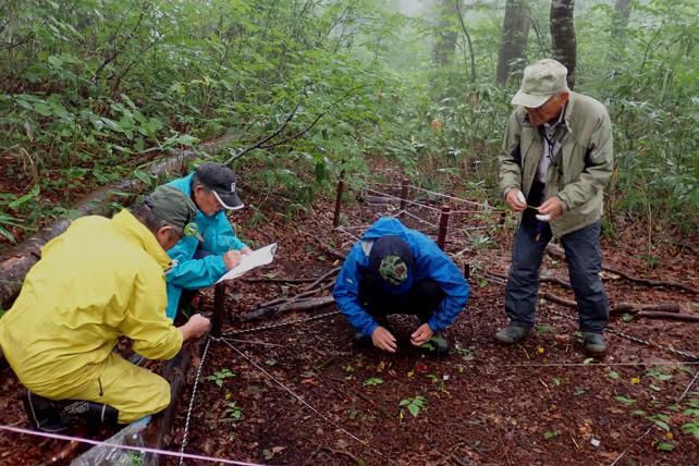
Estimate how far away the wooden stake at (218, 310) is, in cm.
347.1
